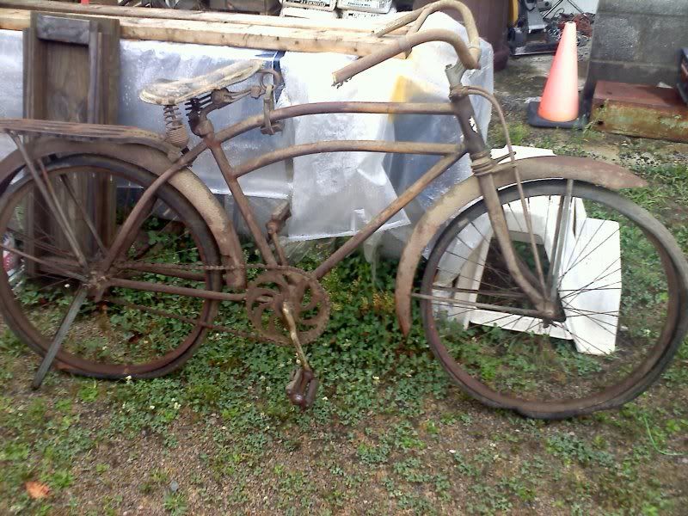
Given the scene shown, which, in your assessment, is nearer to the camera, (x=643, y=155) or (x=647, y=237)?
(x=647, y=237)

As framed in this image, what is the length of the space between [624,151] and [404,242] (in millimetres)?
2818

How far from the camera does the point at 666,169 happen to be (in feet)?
16.1

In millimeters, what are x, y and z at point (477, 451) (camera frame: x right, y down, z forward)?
(590, 852, 2752)

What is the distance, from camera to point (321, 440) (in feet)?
9.16

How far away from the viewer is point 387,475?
8.66 ft

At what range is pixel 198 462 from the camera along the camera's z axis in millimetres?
2686

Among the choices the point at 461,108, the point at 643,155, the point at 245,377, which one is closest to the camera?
the point at 461,108

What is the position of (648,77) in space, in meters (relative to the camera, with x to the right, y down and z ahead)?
(2.93, -1.74, 6.02)

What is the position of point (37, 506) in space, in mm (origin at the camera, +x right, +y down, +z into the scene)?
(-1220, 987, 2482)

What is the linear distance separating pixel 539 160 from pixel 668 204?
2472 mm

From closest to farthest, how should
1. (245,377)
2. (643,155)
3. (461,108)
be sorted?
(461,108) → (245,377) → (643,155)

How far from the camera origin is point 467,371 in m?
3.14

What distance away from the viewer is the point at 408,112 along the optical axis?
100 inches

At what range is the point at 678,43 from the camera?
5.84 metres

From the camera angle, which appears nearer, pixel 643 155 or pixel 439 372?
pixel 439 372

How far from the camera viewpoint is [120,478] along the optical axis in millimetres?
2613

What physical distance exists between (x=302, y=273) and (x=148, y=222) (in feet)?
4.71

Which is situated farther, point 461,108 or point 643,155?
point 643,155

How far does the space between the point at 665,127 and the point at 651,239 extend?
11.0 ft

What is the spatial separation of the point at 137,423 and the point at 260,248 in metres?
0.97

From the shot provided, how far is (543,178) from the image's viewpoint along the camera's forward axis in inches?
102

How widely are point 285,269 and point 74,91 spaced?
5.31ft
